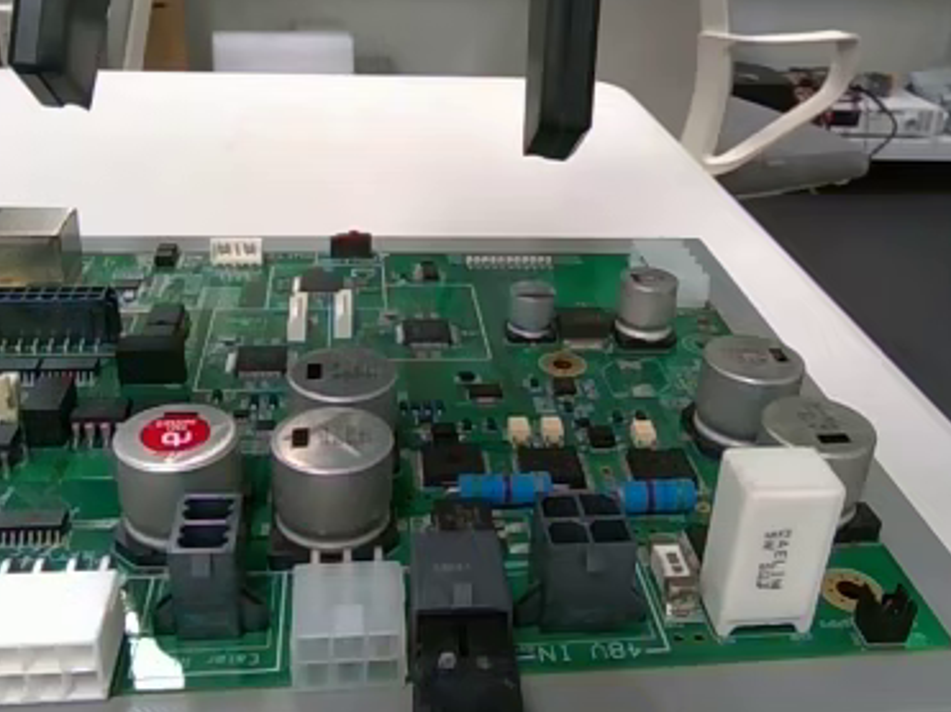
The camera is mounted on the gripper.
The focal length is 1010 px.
After a left-right flip of the image, is the white connector to the left or right of the white block at pixel column 772, row 544?
=> Right.
The white block at pixel column 772, row 544 sits toward which compass direction, east or west, if this photo was taken with the camera level and looking north?
=> East.
